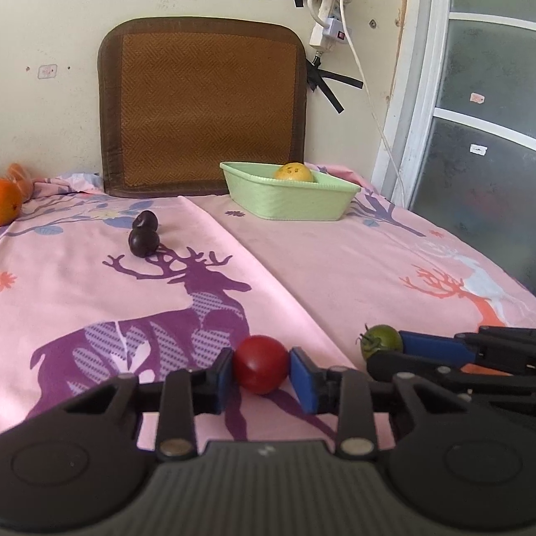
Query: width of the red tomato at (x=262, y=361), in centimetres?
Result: approximately 2.7 centimetres
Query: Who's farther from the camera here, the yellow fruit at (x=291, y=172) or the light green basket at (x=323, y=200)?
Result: the yellow fruit
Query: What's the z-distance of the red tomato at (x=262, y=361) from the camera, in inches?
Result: approximately 5.5 inches
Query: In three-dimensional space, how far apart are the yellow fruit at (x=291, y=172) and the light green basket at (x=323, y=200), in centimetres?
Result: approximately 11.0 centimetres
